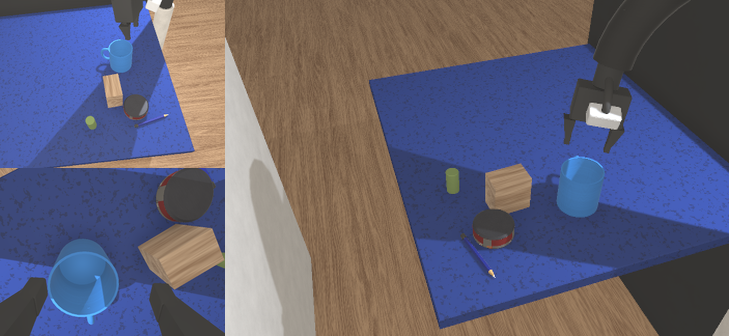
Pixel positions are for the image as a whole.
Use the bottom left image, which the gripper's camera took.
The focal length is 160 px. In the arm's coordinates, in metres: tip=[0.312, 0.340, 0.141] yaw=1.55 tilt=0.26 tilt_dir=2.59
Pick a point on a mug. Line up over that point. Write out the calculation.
Mug: at (82, 280)
Where the gripper would land: (89, 252)
Gap right in the image ≈ -0.005 m
Gap up in the image ≈ -0.076 m
Image right, in the arm's axes = (cos(yaw), sin(yaw)) = (cos(1.55), sin(1.55)) = (0.021, 1.000)
Image up, in the arm's axes = (-sin(yaw), cos(yaw)) = (-1.000, 0.021)
Move = gap right · image right + gap up · image up = -0.005 · (0.021, 1.000) + (-0.076) · (-1.000, 0.021) = (0.076, -0.007) m
Goal = tip + move = (0.312, 0.340) + (0.076, -0.007) = (0.388, 0.333) m
Length of the move = √(0.076² + (-0.007)²) = 0.076 m
Lined up before the move (within 0.02 m)? 0.076 ≥ 0.02, so no
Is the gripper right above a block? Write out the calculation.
Block: at (181, 253)
Where the gripper would land: (89, 252)
Gap right in the image ≈ 0.126 m
Gap up in the image ≈ -0.003 m
Image right, in the arm's axes = (cos(yaw), sin(yaw)) = (cos(1.55), sin(1.55)) = (0.021, 1.000)
Image up, in the arm's axes = (-sin(yaw), cos(yaw)) = (-1.000, 0.021)
Move = gap right · image right + gap up · image up = 0.126 · (0.021, 1.000) + (-0.003) · (-1.000, 0.021) = (0.006, 0.126) m
Goal = tip + move = (0.312, 0.340) + (0.006, 0.126) = (0.318, 0.466) m
Length of the move = √(0.006² + 0.126²) = 0.126 m
Lined up (within 0.02 m)? 0.126 ≥ 0.02, so no
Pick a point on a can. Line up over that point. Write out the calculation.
Can: at (185, 195)
Where the gripper would land: (89, 252)
Gap right in the image ≈ 0.150 m
Gap up in the image ≈ 0.079 m
Image right, in the arm's axes = (cos(yaw), sin(yaw)) = (cos(1.55), sin(1.55)) = (0.021, 1.000)
Image up, in the arm's axes = (-sin(yaw), cos(yaw)) = (-1.000, 0.021)
Move = gap right · image right + gap up · image up = 0.150 · (0.021, 1.000) + 0.079 · (-1.000, 0.021) = (-0.076, 0.152) m
Goal = tip + move = (0.312, 0.340) + (-0.076, 0.152) = (0.236, 0.492) m
Length of the move = √((-0.076)² + 0.152²) = 0.170 m
Lined up before the move (within 0.02 m)? 0.170 ≥ 0.02, so no
